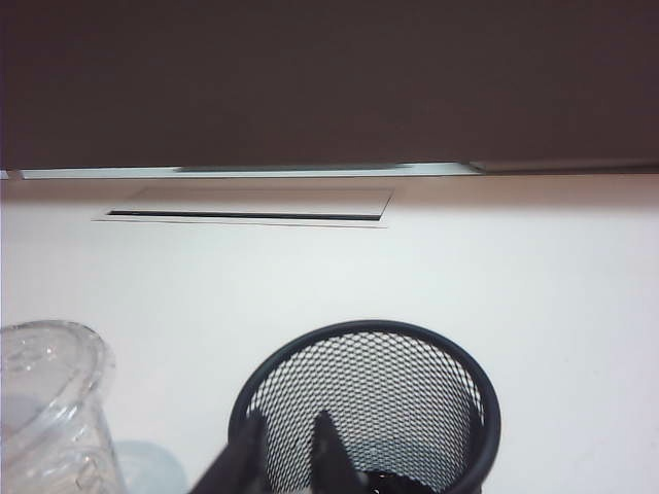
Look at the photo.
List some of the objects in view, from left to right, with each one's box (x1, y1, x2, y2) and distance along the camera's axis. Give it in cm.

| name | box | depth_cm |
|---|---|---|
| clear plastic cup | [0, 321, 126, 494] | 15.8 |
| black mesh pen holder | [229, 320, 500, 494] | 18.7 |

